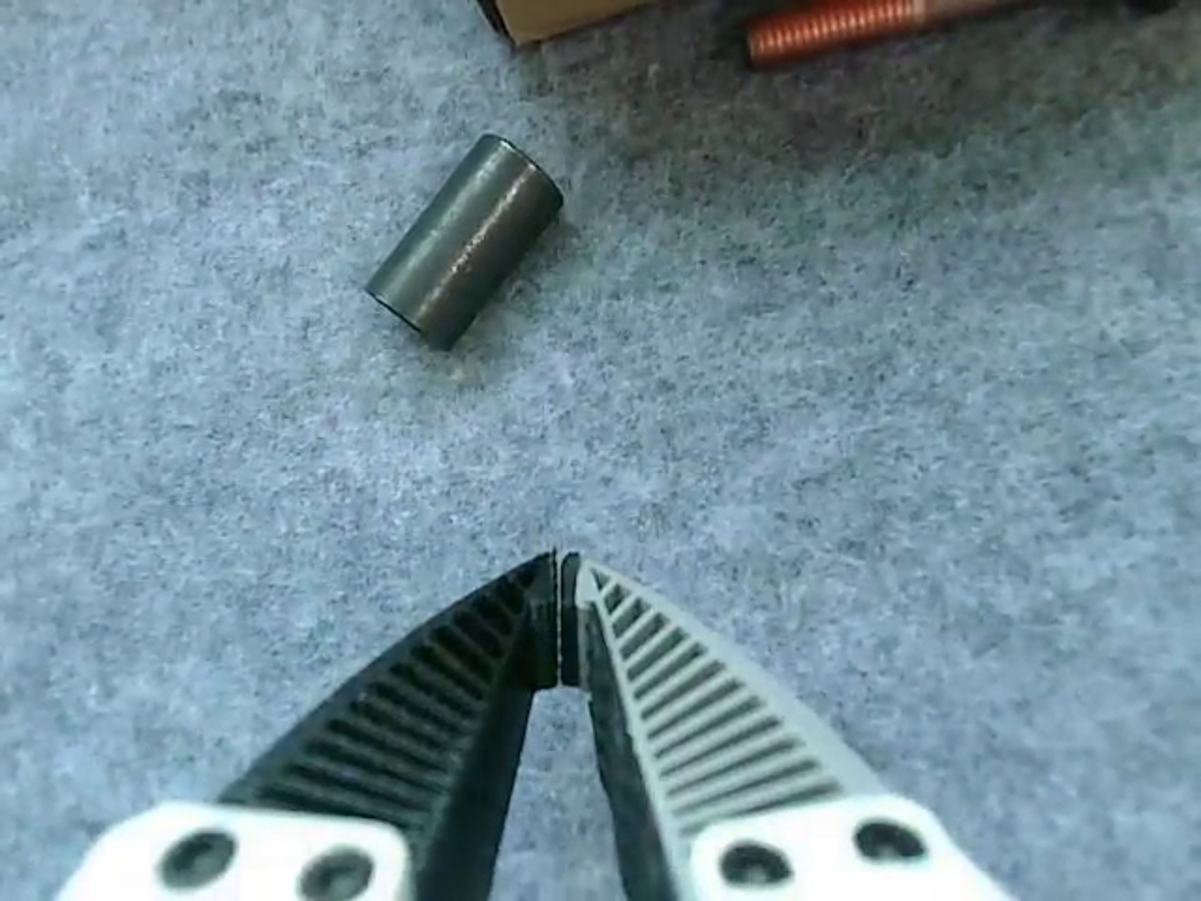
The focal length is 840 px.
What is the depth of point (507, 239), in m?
0.140
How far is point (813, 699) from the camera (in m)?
0.134
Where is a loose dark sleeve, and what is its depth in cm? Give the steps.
Position in the image: (466, 237)
Opposite edges: (405, 320), (532, 159)
Apparent size = sqrt((532 - 405)^2 + (320 - 159)^2) = 205 px
Actual size: about 3.3 cm
Depth = focal length * actual size / apparent size = 840 * 3.3 / 205 = 13.5 cm
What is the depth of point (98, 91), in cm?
17.1
